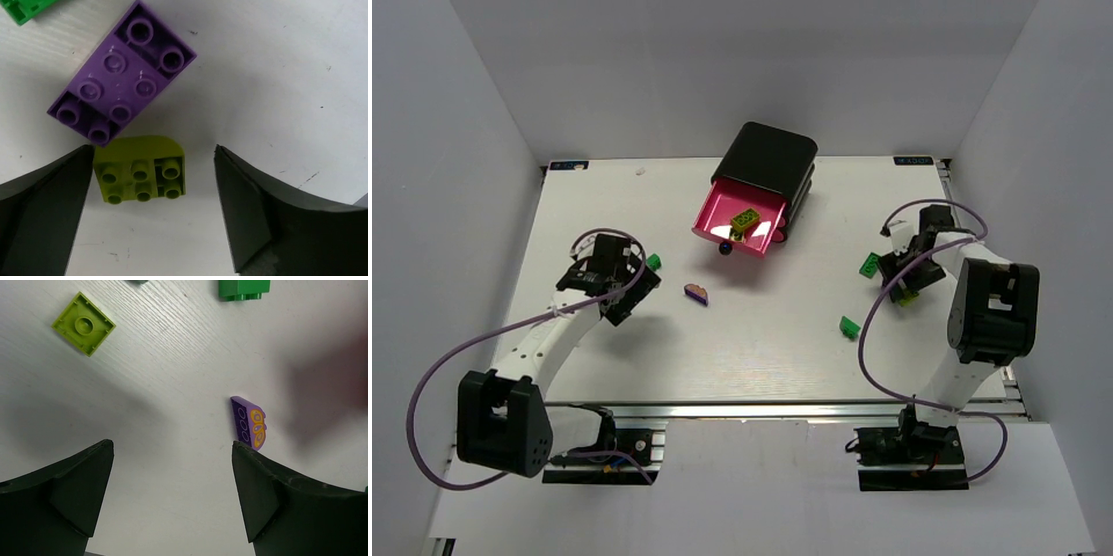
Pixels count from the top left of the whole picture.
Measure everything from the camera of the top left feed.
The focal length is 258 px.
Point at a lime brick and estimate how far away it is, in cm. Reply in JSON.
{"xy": [141, 177], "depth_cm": 13.4}
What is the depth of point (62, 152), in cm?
14.9
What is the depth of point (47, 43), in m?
0.114
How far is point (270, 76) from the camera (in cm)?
13.0
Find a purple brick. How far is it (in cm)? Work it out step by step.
Location: (123, 88)
Edges: (79, 133), (166, 27)
Apparent size = √((166 - 79)² + (133 - 27)²) = 137 px
Actual size ≈ 6.0 cm
Distance from the camera = focal length · actual size / apparent size = 258 · 6.0 / 137 = 11.3 cm
